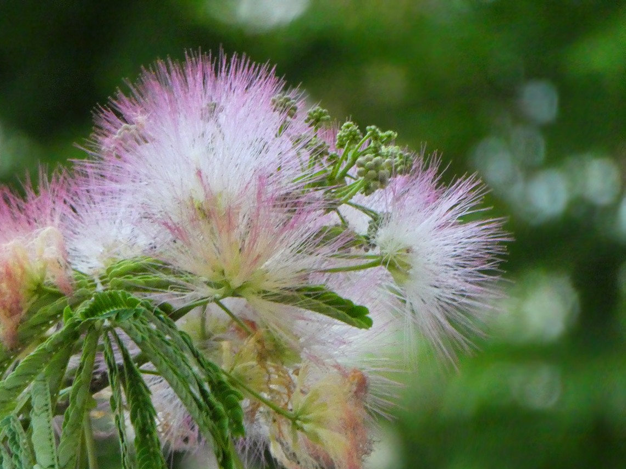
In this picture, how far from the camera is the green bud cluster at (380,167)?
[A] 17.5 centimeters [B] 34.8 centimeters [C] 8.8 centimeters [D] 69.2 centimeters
[B]
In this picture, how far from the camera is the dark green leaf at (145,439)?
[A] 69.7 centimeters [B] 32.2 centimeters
[B]
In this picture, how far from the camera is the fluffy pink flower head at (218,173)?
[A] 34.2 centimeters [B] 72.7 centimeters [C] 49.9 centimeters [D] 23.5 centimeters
[A]
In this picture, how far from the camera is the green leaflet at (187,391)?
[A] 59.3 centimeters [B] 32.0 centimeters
[B]
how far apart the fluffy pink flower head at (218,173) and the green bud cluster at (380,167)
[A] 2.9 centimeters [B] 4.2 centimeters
[B]
